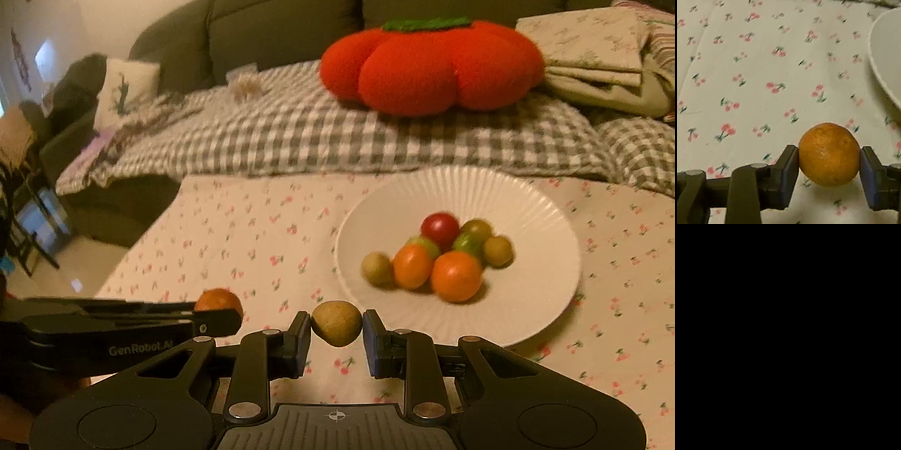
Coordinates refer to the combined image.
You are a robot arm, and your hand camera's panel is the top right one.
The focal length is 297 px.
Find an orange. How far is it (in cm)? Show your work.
Pixel: (829, 154)
Endpoints: (829, 122), (829, 187)
Size in the image = 187 − 122 = 65 px
Physical size ≈ 3.5 cm
Depth = focal length × physical size / size in the image = 297 × 3.5 / 65 = 16.0 cm
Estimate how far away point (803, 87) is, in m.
0.279
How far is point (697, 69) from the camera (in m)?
0.268
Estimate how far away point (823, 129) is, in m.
0.156
